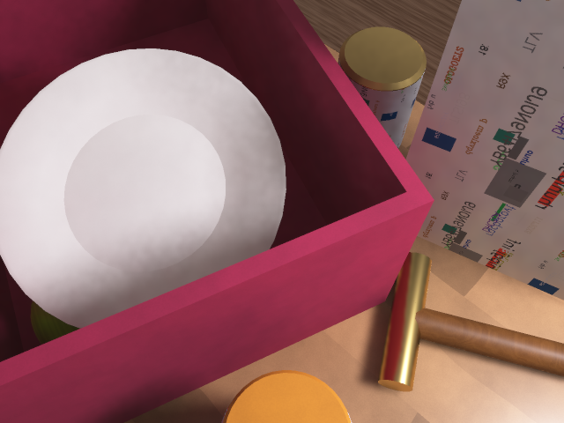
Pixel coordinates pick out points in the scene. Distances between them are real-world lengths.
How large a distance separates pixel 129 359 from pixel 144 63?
9.26 inches

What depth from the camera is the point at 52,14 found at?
0.54 meters

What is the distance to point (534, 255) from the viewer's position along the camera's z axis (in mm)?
429

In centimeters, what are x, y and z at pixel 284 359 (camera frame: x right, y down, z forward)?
(0.2, 12.1, 43.5)

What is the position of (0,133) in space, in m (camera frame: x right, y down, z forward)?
(-0.286, -0.079, 0.544)

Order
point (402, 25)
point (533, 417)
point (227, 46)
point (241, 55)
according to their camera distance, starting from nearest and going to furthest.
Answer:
1. point (533, 417)
2. point (241, 55)
3. point (227, 46)
4. point (402, 25)

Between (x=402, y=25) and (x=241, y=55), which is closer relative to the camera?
(x=241, y=55)

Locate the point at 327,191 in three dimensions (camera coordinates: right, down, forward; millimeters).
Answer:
(39, -17, 455)

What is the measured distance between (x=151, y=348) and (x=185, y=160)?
165mm

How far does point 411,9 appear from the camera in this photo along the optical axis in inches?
64.46

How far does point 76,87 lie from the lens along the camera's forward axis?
423mm

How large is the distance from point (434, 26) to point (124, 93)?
138.3 centimetres

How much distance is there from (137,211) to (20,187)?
0.09 metres

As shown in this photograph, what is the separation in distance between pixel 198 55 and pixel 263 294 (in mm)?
370

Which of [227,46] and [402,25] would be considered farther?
[402,25]

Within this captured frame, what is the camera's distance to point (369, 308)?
0.46m

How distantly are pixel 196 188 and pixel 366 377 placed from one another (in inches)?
7.94

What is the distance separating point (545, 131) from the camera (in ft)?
1.07

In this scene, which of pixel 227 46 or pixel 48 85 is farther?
pixel 227 46

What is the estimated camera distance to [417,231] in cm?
34.4

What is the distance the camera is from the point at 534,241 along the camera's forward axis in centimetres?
41.6

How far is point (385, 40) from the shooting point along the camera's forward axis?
18.11 inches

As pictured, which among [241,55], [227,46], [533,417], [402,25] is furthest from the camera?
[402,25]
